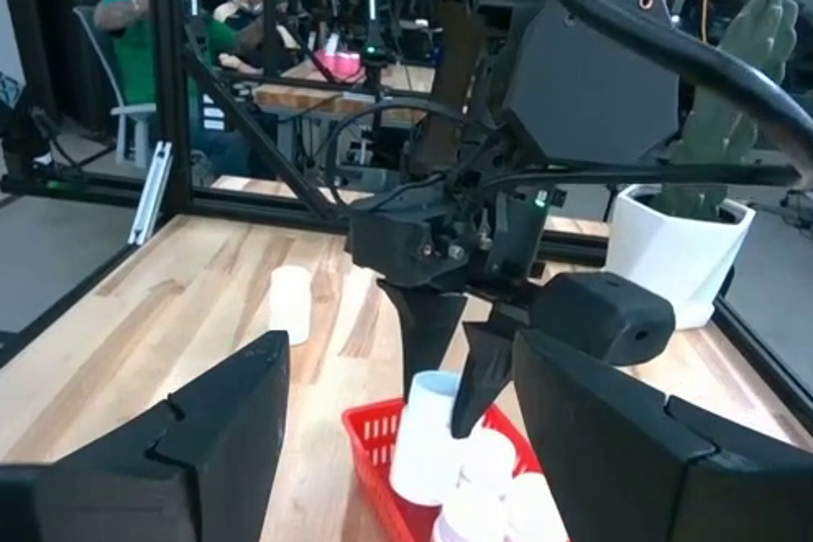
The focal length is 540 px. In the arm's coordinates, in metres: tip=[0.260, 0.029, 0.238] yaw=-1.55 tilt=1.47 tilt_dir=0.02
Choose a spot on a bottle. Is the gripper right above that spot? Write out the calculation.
Bottle: at (477, 518)
Going straight down, the gripper lands: below the image
Error right in the image ≈ 0.058 m
Error up in the image ≈ 0.110 m
Image right, in the arm's axes = (cos(yaw), sin(yaw)) = (cos(-1.55), sin(-1.55)) = (0.021, -1.000)
Image up, in the arm's axes = (-sin(yaw), cos(yaw)) = (1.000, 0.021)
Move = error right × image right + error up × image up = 0.058 × (0.021, -1.000) + 0.110 × (1.000, 0.021) = (0.111, -0.056) m
Target = tip + move = (0.260, 0.029) + (0.111, -0.056) = (0.371, -0.027) m
Distance to move = √(0.111² + (-0.056)²) = 0.124 m
Lined up (within 0.02 m)? 0.124 ≥ 0.02, so no
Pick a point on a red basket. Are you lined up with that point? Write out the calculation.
Red basket: at (372, 421)
Going straight down, the gripper lands: below the image
Error right in the image ≈ 0.003 m
Error up in the image ≈ 0.206 m
Image right, in the arm's axes = (cos(yaw), sin(yaw)) = (cos(-1.55), sin(-1.55)) = (0.021, -1.000)
Image up, in the arm's axes = (-sin(yaw), cos(yaw)) = (1.000, 0.021)
Move = error right × image right + error up × image up = 0.003 × (0.021, -1.000) + 0.206 × (1.000, 0.021) = (0.206, 0.001) m
Target = tip + move = (0.260, 0.029) + (0.206, 0.001) = (0.466, 0.030) m
Distance to move = √(0.206² + 0.001²) = 0.206 m
Lined up (within 0.02 m)? 0.206 ≥ 0.02, so no
